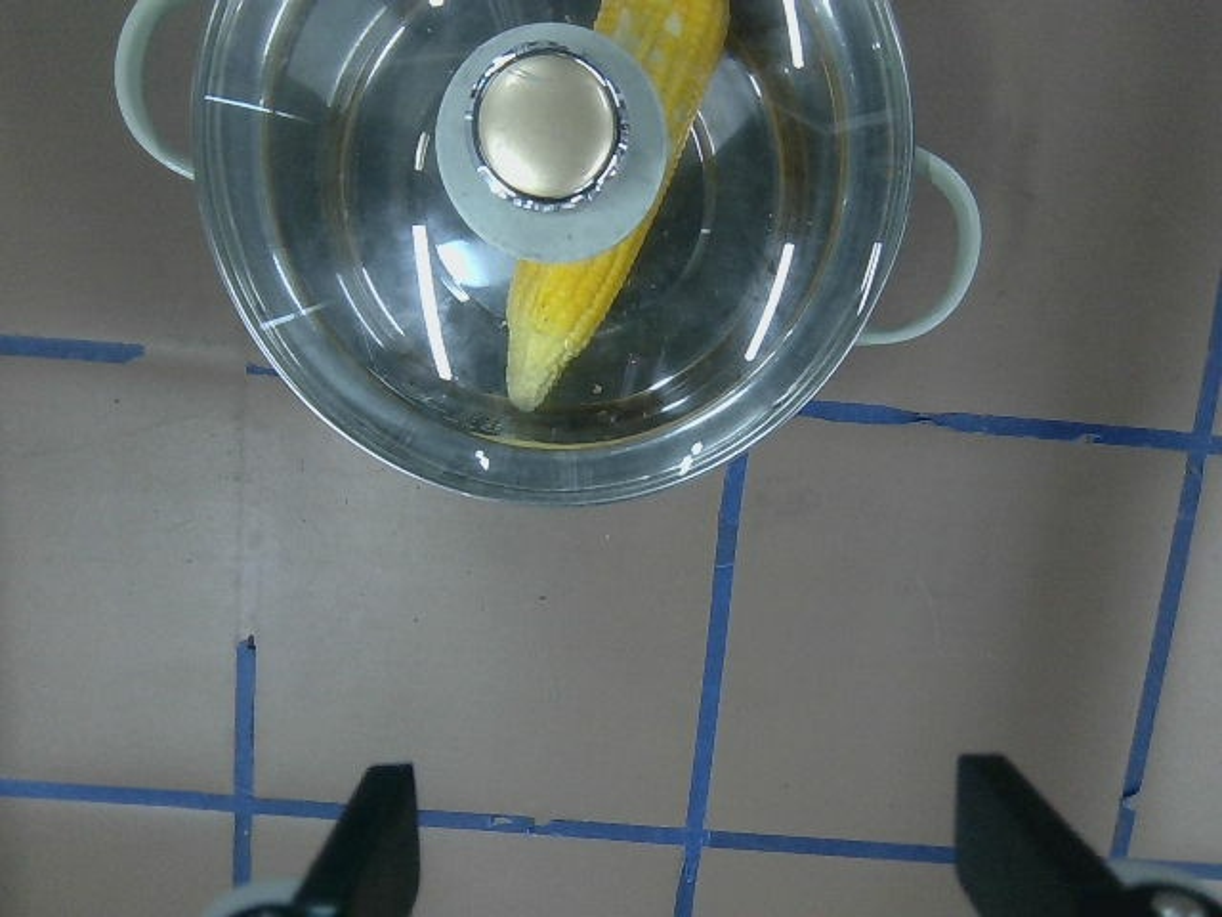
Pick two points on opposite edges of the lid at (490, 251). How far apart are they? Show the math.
Real size ≈ 23.2 cm
Edges: (214, 251), (896, 251)
Size in the image = 896 - 214 = 682 px
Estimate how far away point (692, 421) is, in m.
0.33
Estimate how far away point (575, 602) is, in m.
0.46
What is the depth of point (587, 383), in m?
0.40
